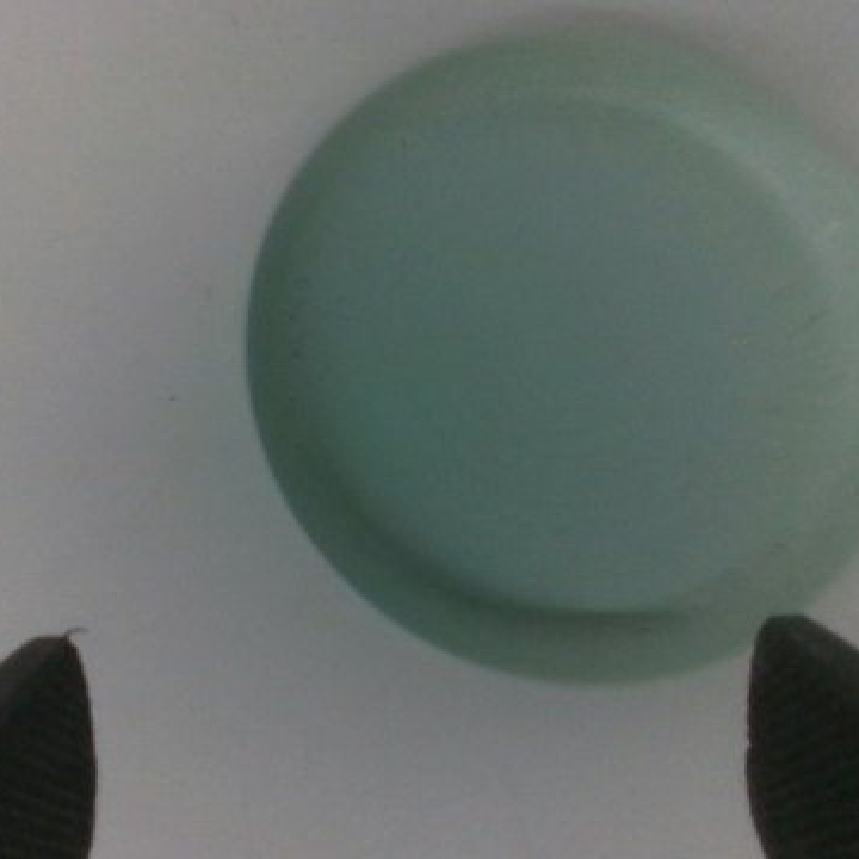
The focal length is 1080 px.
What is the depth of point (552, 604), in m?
0.31
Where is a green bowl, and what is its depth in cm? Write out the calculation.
Position in the image: (578, 335)
Edge pixels: (343, 119), (817, 594)
Span in the image = √((817 − 343)² + (594 − 119)²) = 671 px
Actual span ≈ 19.8 cm
Distance = focal length × actual span ÷ span in the image = 1080 × 19.8 ÷ 671 = 31.9 cm
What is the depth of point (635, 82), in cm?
34.2
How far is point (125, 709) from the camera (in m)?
0.30
